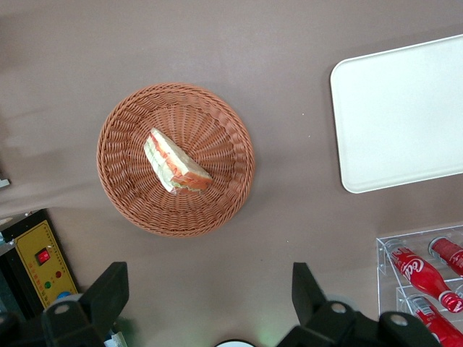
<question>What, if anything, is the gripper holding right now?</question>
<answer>Nothing at all</answer>
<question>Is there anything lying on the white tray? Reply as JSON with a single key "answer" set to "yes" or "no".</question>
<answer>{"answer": "no"}</answer>
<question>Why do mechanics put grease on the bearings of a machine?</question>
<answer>Grease reduces friction and wear so the parts turn smoothly.</answer>
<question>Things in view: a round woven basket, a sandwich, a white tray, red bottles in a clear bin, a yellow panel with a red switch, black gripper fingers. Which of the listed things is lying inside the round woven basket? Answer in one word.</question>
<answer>Sandwich</answer>
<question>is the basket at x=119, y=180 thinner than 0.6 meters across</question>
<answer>yes</answer>
